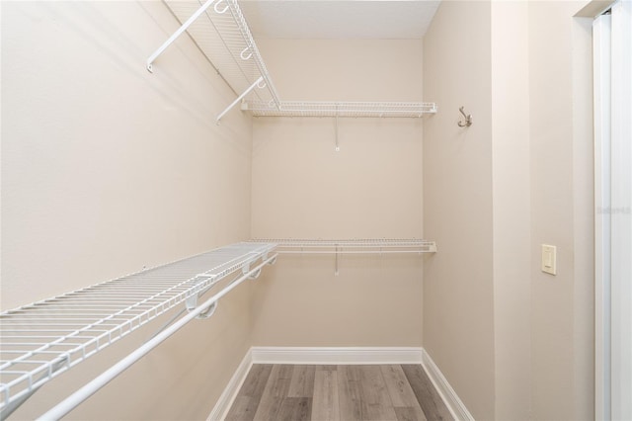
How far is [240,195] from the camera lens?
1980 mm

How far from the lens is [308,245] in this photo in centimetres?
213

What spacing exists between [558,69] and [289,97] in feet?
5.60

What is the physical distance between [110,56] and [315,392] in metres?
2.10

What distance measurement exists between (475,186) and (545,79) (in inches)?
20.9

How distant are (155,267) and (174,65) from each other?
2.80 ft

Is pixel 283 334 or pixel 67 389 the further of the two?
pixel 283 334

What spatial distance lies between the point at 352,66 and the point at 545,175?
5.49 ft

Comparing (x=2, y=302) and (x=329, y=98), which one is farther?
(x=329, y=98)

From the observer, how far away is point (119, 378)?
85cm

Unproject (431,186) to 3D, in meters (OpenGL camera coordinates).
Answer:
(0.89, 0.19, -2.04)

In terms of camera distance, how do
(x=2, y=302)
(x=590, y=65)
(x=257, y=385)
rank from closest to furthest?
(x=2, y=302) → (x=590, y=65) → (x=257, y=385)

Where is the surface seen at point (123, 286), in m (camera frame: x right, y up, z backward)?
(-0.56, -0.22, -0.77)

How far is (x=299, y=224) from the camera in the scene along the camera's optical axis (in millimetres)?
2229

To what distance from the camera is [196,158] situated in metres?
1.33

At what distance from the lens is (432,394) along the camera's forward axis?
180 cm

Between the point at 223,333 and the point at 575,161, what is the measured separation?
195cm

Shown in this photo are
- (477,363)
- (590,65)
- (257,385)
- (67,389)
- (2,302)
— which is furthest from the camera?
(257,385)

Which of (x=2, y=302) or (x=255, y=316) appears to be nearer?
(x=2, y=302)

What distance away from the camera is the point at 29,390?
12.6 inches

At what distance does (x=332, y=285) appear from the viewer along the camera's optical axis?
2.23 m

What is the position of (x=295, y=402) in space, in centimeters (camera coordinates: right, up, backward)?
(-13, -126, -173)

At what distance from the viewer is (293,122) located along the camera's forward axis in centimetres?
222
